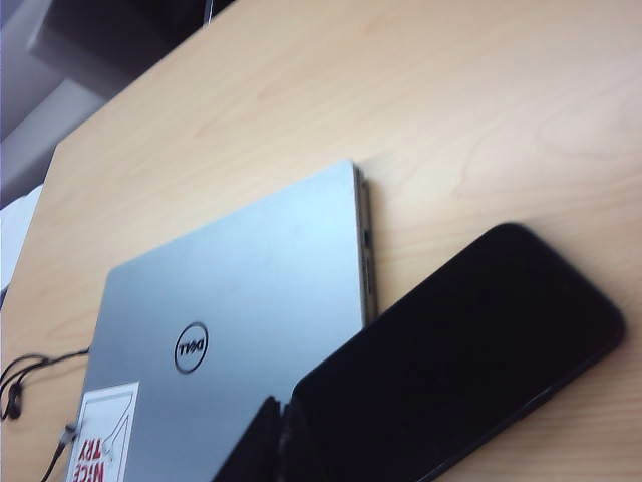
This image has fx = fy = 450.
How much up-down offset separates the red-and-white sticker from the TCP's approach line in the tool frame (mm)? Answer: 266mm down
How far must you still advance to be level with the red-and-white sticker (mm)? Answer: 170mm
Determine the axial distance between the fingertips and the phone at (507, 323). (Unit: mm) Answer: 111mm
tool tip to the silver laptop, distance please
(Unit: mm) Answer: 271mm
